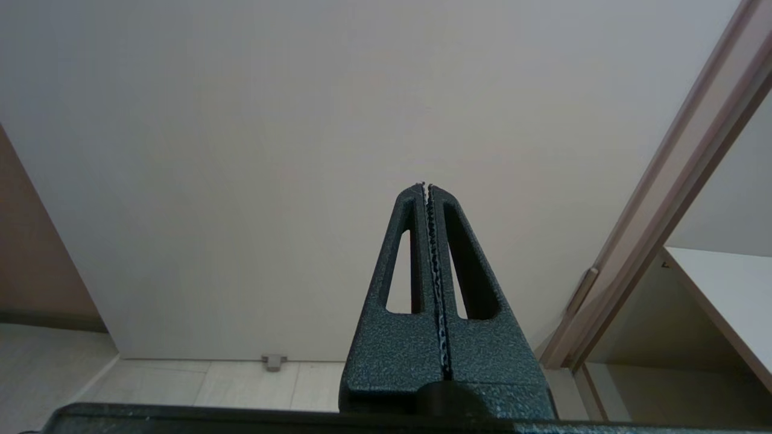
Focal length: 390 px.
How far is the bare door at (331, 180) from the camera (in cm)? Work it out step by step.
Real span ≈ 92.3 cm
Edge pixels: (31, 180), (638, 180)
Apparent span = 638 - 31 = 607 px
Distance = focal length × real span / apparent span = 390 × 92.3 / 607 = 59.3 cm
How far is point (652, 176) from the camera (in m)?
0.576
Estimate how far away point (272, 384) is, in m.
0.828
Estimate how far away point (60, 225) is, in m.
0.622
